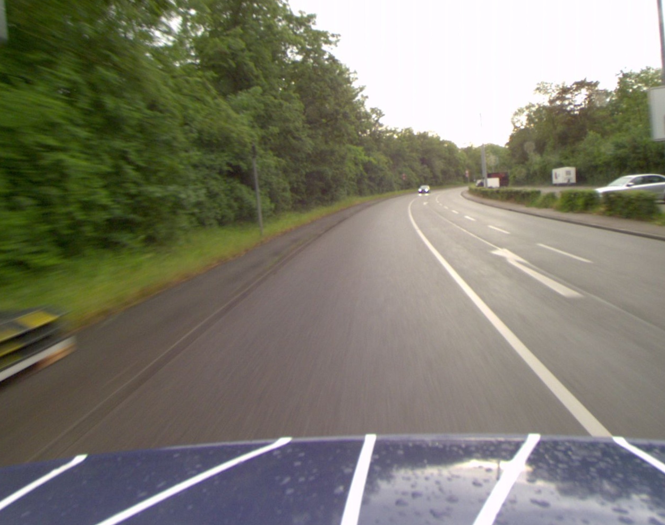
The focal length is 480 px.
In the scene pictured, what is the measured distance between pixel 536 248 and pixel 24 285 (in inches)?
415

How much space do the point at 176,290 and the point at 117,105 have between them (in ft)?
16.0

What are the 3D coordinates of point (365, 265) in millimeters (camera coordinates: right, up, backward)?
(759, -27, -10419)

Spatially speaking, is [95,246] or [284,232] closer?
[95,246]

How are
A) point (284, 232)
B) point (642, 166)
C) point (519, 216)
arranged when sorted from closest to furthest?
1. point (284, 232)
2. point (519, 216)
3. point (642, 166)

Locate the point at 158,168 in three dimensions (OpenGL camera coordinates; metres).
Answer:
(-4.42, 2.47, -12.65)

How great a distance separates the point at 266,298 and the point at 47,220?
4.30 meters

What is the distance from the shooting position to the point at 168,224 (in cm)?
1522

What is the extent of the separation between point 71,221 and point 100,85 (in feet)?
12.8

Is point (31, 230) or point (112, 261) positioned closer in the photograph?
point (31, 230)

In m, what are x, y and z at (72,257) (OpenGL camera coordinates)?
(-5.27, 0.18, -10.50)

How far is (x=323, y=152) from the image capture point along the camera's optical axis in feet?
110

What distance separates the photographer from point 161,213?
12374 millimetres

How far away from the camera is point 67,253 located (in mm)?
10311

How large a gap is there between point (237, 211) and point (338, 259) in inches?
344

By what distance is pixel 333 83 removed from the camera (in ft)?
99.6

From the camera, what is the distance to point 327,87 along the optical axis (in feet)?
102

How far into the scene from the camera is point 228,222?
19.3 metres

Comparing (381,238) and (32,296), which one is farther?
(381,238)

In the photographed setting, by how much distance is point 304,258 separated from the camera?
1200 centimetres

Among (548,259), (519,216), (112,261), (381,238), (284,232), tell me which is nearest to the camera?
(548,259)

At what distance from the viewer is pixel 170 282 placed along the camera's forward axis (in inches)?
330

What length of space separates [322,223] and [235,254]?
10060 mm
